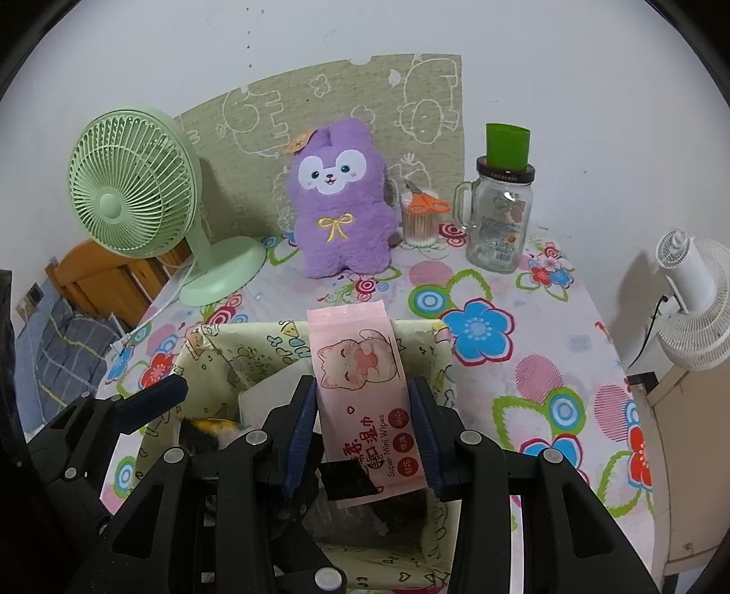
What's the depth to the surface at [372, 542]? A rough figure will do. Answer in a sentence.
From the look of it, the surface at [372, 542] is 13 centimetres from the camera.

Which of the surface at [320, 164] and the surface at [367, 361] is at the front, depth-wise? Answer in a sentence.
Out of the surface at [320, 164] and the surface at [367, 361], closest to the camera is the surface at [367, 361].

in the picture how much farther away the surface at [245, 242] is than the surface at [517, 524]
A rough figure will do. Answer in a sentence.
The depth gap between the surface at [517, 524] and the farther surface at [245, 242] is 31 centimetres.

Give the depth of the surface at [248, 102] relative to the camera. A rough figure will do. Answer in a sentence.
The image puts the surface at [248, 102] at a depth of 32 centimetres.

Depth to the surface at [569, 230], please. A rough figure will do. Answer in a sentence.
In camera coordinates, the surface at [569, 230] has a depth of 41 centimetres.

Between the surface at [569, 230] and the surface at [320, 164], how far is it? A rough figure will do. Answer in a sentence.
Measured point to point, the surface at [320, 164] and the surface at [569, 230] are 45 centimetres apart.

